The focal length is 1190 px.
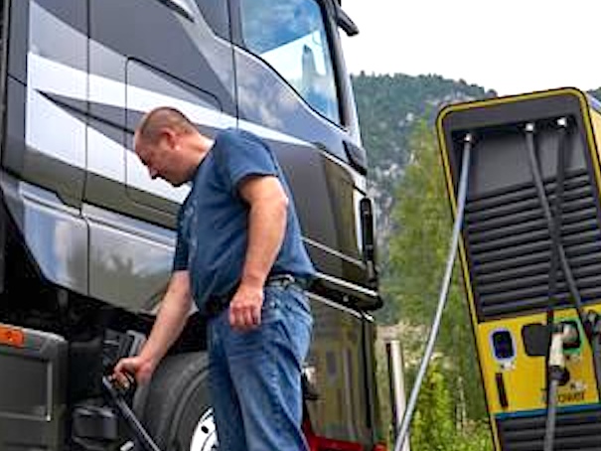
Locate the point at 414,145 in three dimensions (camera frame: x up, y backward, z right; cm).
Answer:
(276, -4276, 389)

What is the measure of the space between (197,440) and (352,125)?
208 centimetres

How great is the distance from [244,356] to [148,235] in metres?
0.90

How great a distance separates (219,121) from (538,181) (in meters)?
1.55

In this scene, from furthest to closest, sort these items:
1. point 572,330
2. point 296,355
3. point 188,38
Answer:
point 572,330 > point 188,38 > point 296,355

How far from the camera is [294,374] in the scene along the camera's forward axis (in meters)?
3.20

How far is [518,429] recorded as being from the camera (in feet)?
17.2

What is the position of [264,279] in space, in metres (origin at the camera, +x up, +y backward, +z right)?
(-0.14, -3.13, -0.09)

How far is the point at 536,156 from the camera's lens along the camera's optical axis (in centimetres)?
529

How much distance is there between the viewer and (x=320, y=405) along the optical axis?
14.6 ft

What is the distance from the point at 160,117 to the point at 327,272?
144 cm

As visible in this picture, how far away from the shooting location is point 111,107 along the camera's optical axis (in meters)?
3.83

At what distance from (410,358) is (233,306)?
30.7 meters

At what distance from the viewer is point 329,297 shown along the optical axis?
15.7ft

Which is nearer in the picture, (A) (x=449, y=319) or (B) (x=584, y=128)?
(B) (x=584, y=128)

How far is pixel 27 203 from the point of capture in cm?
343

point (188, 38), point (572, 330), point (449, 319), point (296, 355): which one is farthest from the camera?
point (449, 319)

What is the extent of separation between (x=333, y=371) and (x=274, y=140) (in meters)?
0.91

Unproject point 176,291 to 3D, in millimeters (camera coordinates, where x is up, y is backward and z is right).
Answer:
(-193, -3482, -363)

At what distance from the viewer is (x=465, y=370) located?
38270 millimetres

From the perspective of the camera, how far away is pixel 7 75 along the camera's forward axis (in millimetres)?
3496

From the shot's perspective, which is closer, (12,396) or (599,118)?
(12,396)

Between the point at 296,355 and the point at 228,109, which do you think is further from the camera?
the point at 228,109
